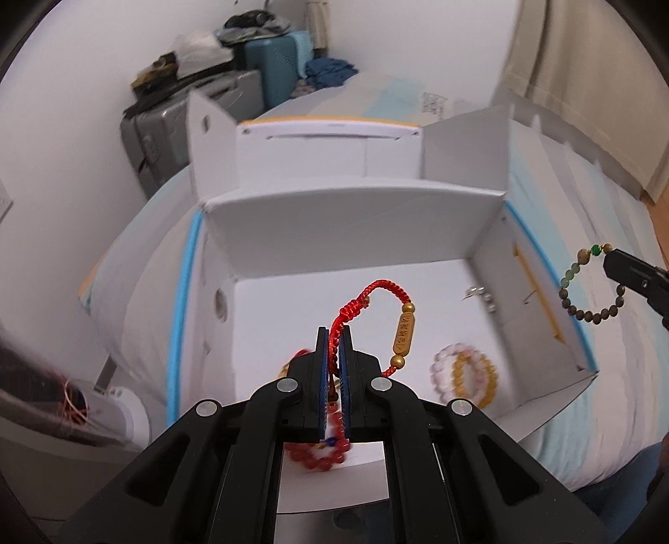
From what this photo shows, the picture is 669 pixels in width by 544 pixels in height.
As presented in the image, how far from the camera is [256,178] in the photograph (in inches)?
16.16

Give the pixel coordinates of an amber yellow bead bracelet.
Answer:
(473, 377)

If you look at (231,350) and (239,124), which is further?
(239,124)

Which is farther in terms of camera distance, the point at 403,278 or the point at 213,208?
the point at 403,278

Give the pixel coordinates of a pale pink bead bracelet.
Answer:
[445, 373]

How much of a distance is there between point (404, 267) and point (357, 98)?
30.53 inches

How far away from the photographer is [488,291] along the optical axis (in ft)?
1.00

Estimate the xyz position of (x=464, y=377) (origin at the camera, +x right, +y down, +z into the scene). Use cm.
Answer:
(14.6, 11.4, 24.4)

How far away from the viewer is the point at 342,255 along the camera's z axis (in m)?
0.30

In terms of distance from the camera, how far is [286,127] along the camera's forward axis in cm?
38.5

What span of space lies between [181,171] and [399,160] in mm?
496

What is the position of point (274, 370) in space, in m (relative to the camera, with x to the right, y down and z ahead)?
(-0.059, 0.097, 0.245)

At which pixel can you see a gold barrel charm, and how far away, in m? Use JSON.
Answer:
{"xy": [404, 331], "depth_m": 0.130}

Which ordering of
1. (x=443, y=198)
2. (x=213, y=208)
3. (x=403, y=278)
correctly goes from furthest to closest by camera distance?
1. (x=403, y=278)
2. (x=443, y=198)
3. (x=213, y=208)

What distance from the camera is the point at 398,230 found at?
0.910 ft

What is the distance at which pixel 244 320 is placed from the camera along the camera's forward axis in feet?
0.90

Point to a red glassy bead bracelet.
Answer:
(322, 452)

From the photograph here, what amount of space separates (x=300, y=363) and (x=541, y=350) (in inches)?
10.76

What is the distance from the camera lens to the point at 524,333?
235 millimetres

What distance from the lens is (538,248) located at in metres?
0.21

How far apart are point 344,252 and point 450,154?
25.4cm
